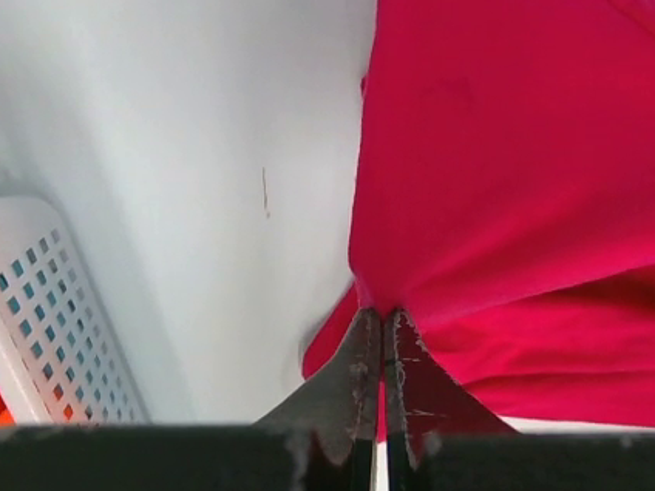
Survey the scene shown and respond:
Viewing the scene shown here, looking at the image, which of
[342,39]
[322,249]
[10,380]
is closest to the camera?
[10,380]

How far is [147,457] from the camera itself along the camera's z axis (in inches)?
1.38

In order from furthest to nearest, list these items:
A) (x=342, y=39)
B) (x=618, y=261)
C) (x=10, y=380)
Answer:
(x=342, y=39)
(x=10, y=380)
(x=618, y=261)

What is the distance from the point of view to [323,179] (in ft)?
0.94

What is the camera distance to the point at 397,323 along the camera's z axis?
0.414ft

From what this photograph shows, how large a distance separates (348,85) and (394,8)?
0.243 ft

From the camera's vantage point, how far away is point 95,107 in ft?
0.96

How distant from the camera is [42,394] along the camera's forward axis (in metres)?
0.25

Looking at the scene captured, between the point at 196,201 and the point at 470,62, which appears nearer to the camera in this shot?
the point at 470,62

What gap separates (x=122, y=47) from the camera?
280 millimetres

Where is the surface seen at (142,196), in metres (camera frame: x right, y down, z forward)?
(-0.090, -0.024, 0.308)

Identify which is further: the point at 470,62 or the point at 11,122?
the point at 11,122

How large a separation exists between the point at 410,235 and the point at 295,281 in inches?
5.74

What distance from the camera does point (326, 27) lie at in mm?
260

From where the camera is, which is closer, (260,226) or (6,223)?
(6,223)

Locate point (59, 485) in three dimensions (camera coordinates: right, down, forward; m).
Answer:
(-0.015, 0.013, 0.034)

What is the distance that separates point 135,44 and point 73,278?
116 mm

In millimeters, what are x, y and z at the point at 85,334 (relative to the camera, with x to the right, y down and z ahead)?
(-115, 43, 301)

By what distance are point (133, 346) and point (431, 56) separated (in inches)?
9.31

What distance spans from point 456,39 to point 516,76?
0.02 meters

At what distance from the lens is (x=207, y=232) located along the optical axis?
309mm

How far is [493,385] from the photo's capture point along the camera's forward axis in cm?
30.1

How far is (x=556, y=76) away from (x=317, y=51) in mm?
107
